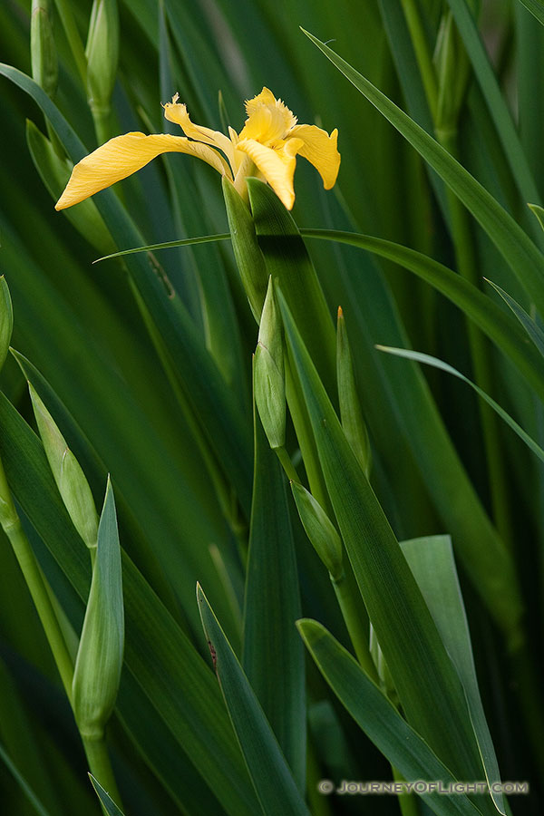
(1) Would you say the ruffled yellow petal at (130, 161) sits under 0.5 m away from the camera? Reply YES or NO.
Solution: YES.
(2) From the camera, how far is the green bud sheath at (101, 633)?
Solution: 0.321 m.
(3) Distance of the green bud sheath at (101, 633) relative to the plant stalk at (102, 766)?
Solution: 0.047 m.
(4) Camera distance of the long narrow leaf blade at (388, 583)?
Solution: 0.336 m.
